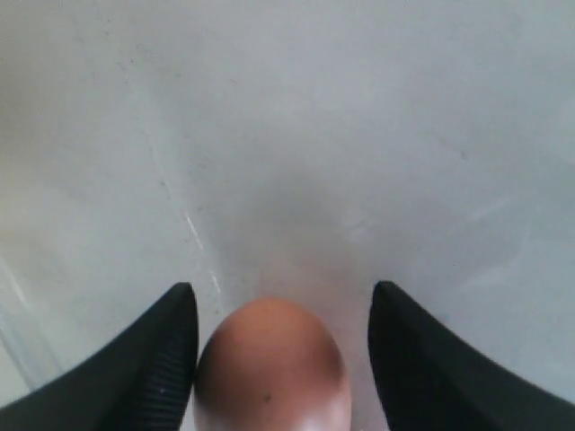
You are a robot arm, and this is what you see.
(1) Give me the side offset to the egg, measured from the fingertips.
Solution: 3 mm left
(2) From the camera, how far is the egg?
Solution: About 101 mm
